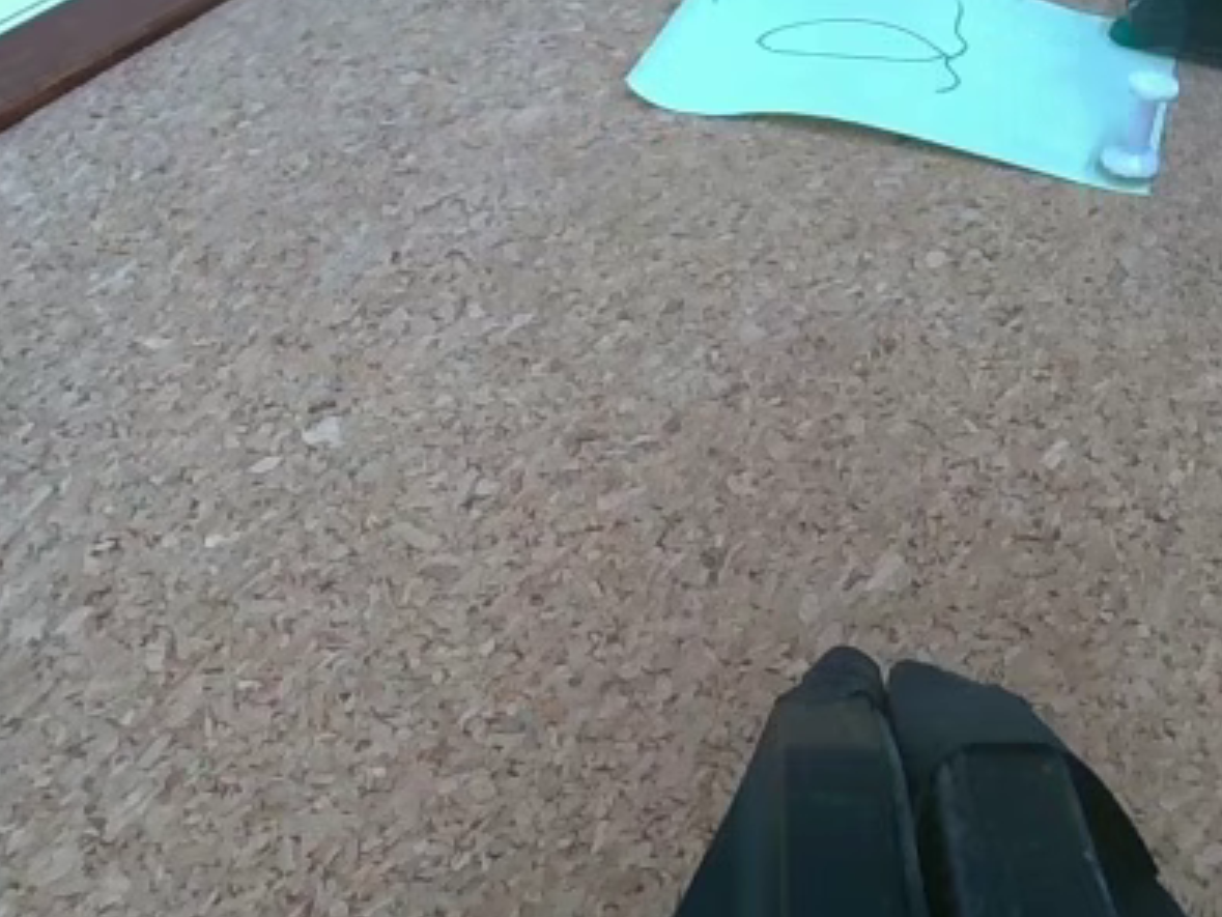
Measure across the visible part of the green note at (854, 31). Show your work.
Real size ~ 7.0 cm
Edge pixels: (684, 1), (1130, 82)
Size in the image = sqrt((1130 - 684)**2 + (82 - 1)**2) = 453 px
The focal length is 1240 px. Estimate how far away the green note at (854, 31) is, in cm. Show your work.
Distance from the camera = focal length * real size / size in the image = 1240 * 7.0 / 453 = 19.2 cm
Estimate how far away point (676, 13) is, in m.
0.188
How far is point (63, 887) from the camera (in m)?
0.094
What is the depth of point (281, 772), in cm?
10.1
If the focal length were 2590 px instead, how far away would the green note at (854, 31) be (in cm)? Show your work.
Distance from the camera = focal length * real size / size in the image = 2590 * 7.0 / 453 = 40.0 cm
